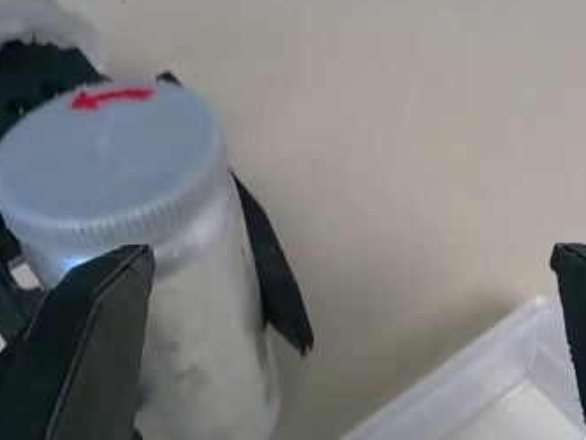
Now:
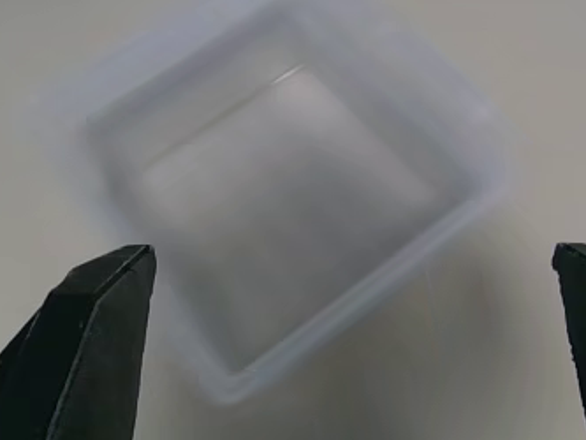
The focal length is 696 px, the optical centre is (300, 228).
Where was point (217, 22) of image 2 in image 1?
[472, 373]
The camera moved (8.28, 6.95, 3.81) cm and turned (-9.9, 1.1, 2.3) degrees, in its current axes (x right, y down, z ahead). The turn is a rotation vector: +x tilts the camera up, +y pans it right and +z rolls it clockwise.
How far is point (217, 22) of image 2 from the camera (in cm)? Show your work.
Same point in image 1: (472, 373)
Lens distortion: small
With the camera's turn undone = (472, 373) rotated by (9.9, -1.1, -2.3) degrees = (458, 244)
Parallax in x = 458 - 217 = 241 px
Pixels from centre = 458 - 300 = 158 px
Depth = (focal length × move right - pixels from centre × move ahead) / parallax = (696 × 8.28 - 158 × 3.81) / 241 = (5762.88 - 601.98) / 241 = 5160.9 / 241 = 21.4 cm
